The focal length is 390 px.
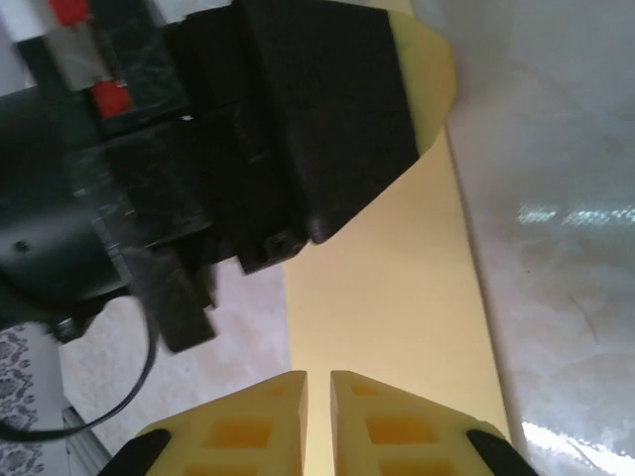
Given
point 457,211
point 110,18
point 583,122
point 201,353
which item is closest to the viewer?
point 110,18

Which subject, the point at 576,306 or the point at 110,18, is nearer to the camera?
the point at 110,18

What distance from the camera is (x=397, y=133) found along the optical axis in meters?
0.095

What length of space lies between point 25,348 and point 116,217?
0.669 m

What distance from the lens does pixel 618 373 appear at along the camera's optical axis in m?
0.103

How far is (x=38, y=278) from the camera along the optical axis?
0.080 metres

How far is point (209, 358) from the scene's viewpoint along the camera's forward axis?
25.7cm

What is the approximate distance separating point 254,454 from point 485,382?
0.097 meters

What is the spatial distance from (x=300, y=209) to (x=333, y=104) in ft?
0.079

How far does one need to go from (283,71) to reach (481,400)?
11.9 centimetres

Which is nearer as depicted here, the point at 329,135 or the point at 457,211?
the point at 329,135

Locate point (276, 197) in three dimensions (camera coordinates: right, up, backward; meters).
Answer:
(-0.009, 0.010, -0.087)

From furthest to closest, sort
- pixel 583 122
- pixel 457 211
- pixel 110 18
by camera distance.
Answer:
pixel 457 211
pixel 583 122
pixel 110 18

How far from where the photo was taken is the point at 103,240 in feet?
0.247

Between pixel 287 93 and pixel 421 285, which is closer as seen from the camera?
pixel 287 93

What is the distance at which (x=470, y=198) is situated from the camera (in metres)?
0.126

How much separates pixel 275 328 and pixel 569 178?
0.486 ft

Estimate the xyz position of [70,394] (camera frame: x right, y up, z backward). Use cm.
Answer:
(-36.0, -22.2, -56.2)

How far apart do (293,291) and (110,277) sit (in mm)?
112

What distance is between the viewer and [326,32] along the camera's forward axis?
0.269 feet

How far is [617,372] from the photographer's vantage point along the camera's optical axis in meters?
0.103

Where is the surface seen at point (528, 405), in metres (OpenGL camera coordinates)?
(0.065, -0.051, -0.120)

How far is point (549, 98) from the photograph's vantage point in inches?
4.22
